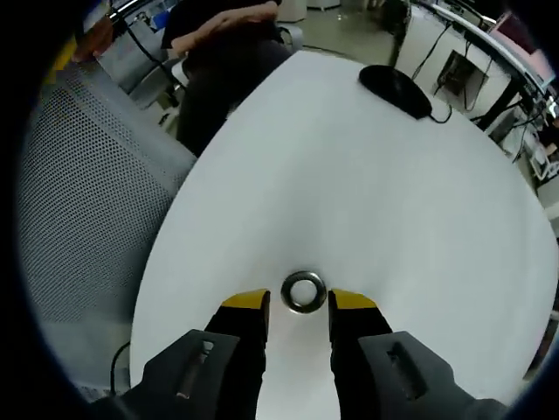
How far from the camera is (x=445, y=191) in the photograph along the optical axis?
15.4 centimetres

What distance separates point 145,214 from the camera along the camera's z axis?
16.4cm

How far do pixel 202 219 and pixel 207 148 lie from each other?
0.085m

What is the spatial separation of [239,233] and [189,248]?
0.056 metres

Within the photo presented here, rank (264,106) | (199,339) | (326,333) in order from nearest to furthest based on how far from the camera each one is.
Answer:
(199,339)
(326,333)
(264,106)

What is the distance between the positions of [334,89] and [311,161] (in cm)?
12.3

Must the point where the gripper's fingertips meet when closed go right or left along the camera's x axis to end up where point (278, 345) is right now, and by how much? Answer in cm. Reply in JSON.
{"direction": "left", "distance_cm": 2.4}

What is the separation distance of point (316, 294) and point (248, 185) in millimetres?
116

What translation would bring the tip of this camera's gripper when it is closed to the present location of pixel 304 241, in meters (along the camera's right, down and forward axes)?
(-0.001, -0.028, 0.025)

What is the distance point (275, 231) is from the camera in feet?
0.516

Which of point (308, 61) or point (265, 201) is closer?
point (265, 201)

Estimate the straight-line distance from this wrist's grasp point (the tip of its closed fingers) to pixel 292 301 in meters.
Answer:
0.025

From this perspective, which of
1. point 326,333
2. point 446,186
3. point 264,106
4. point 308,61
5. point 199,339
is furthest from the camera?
point 308,61

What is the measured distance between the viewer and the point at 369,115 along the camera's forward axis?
18.7 cm

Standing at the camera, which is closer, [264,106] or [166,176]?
[166,176]

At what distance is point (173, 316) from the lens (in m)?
0.138

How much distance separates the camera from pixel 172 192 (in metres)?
0.183

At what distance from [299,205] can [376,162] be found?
0.299ft

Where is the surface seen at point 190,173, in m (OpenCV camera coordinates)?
(-0.115, -0.040, 0.183)

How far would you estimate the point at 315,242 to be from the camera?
0.498 ft

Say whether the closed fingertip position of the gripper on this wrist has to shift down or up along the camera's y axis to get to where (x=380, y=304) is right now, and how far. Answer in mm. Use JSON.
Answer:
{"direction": "down", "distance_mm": 28}

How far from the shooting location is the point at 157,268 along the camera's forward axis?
15.4 cm

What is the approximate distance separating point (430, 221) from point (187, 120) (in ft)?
2.553

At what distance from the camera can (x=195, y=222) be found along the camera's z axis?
0.165m

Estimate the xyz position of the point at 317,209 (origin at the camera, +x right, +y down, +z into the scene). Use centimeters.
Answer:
(2.2, 0.1, 16.0)

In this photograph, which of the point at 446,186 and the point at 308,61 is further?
the point at 308,61

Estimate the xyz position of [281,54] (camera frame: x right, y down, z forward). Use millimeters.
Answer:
(-42, -595, 527)
